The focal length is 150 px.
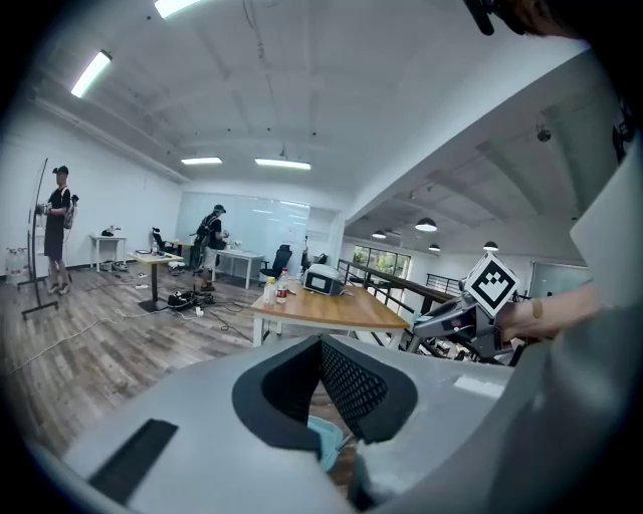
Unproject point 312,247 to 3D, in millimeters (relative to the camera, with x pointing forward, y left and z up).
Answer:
(5986, 260, 460)

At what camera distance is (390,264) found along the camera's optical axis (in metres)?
7.029

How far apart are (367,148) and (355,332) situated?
12.716ft

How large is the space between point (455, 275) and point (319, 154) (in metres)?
7.508

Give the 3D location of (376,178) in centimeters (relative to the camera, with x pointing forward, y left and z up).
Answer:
(238.1, -98.8, 141.4)

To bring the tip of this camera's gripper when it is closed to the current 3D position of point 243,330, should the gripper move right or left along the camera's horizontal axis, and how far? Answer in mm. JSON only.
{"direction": "left", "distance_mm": 969}

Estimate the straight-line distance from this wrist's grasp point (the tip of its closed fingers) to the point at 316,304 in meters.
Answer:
0.989

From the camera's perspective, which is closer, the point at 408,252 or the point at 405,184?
the point at 405,184

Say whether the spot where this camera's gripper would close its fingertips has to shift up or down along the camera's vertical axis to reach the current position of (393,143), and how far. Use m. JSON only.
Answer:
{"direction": "up", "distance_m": 1.739}

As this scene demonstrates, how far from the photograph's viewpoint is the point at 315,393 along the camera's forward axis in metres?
1.023

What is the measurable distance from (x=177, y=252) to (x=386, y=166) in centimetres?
563.9

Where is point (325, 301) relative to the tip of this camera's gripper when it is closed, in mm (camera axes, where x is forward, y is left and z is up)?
(1040, -34, -277)

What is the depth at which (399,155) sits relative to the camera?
5.258ft

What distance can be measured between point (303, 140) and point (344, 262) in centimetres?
330.1

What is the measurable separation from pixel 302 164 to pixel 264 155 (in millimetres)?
1706

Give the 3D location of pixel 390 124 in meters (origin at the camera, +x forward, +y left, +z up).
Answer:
(1.834, -1.131, 2.150)

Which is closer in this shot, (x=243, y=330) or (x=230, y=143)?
(x=243, y=330)

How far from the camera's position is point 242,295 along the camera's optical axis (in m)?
2.853

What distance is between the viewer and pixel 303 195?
4.209 meters

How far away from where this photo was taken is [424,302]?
105.5 centimetres

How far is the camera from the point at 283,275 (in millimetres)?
970

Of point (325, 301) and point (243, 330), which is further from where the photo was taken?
point (243, 330)

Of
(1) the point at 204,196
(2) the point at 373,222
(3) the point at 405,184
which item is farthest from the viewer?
(2) the point at 373,222

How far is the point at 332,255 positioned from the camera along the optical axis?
16.188ft

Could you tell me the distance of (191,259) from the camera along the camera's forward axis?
3.760 metres

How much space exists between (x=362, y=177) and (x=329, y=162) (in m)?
1.232

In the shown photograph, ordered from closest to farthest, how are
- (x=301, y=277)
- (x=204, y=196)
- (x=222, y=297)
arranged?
(x=301, y=277), (x=222, y=297), (x=204, y=196)
